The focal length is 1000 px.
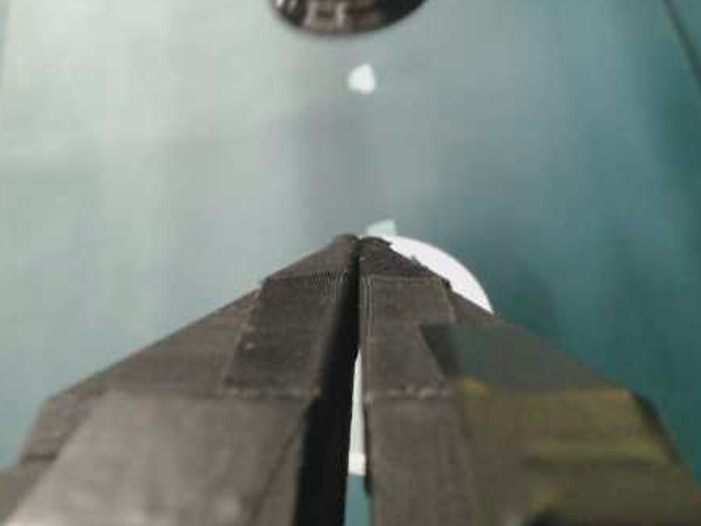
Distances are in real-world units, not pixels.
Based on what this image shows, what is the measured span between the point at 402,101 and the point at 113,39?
16.4cm

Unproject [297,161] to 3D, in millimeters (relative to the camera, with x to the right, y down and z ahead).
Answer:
(-24, -46, 456)

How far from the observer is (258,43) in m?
0.505

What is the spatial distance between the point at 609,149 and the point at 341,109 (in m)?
0.125

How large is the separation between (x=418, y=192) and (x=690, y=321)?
0.128 meters

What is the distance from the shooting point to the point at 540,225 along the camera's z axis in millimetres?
414

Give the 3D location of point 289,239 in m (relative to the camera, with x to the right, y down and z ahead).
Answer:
(-0.026, -0.010, 0.431)

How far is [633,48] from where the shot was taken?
1.513ft

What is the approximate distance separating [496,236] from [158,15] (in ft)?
0.763

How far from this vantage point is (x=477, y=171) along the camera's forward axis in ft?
1.428

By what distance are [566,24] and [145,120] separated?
8.19 inches

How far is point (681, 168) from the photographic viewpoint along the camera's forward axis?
418mm

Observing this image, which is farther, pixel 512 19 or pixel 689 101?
pixel 512 19

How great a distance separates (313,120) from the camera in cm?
46.9

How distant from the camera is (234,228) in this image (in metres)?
0.441

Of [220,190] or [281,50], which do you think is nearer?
[220,190]

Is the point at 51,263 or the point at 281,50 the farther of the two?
the point at 281,50

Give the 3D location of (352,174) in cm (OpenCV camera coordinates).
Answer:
(0.1, -3.9, 44.6)

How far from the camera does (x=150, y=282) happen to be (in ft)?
1.418

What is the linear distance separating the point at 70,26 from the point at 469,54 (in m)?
0.216

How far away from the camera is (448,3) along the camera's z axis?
1.634ft
